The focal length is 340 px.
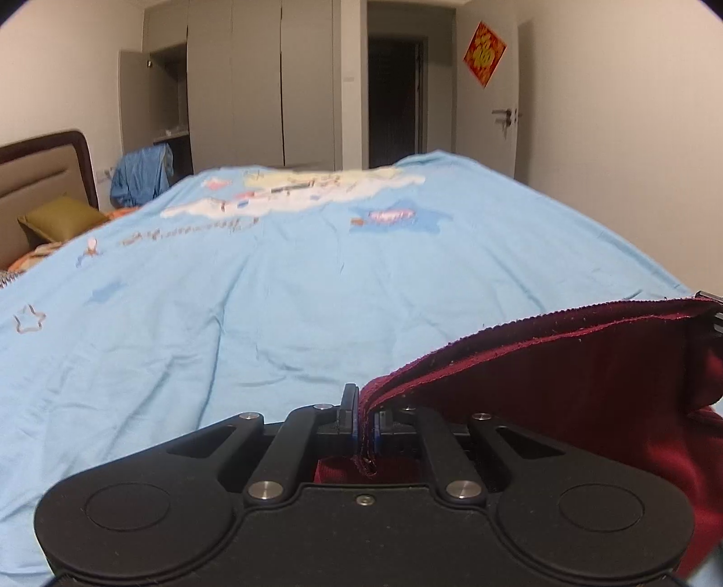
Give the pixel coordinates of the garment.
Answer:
(588,375)

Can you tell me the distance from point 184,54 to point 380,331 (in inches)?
130.76

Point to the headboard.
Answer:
[41,176]

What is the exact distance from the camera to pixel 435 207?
0.854 m

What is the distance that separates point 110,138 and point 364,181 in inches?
83.85

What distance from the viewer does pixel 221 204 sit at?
1.038 metres

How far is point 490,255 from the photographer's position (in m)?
0.585

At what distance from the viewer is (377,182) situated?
3.875 feet

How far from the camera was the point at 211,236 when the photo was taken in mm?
742

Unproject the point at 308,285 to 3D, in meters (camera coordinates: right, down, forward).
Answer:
(-0.089, -0.039, 0.508)

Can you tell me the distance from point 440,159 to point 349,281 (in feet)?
3.823

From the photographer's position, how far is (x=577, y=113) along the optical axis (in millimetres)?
1593

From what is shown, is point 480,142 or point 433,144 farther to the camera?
point 433,144

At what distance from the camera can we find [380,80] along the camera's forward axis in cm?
346.8

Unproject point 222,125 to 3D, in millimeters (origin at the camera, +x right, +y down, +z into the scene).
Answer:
(-1185, -1522, 2273)

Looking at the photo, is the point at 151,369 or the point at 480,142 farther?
the point at 480,142

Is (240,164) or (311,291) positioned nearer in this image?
(311,291)

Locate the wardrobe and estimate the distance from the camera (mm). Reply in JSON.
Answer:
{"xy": [262, 86], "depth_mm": 2175}

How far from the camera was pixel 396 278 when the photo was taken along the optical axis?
525 millimetres

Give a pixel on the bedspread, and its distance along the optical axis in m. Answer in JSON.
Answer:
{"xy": [271, 294], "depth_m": 0.483}

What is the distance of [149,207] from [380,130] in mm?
3467
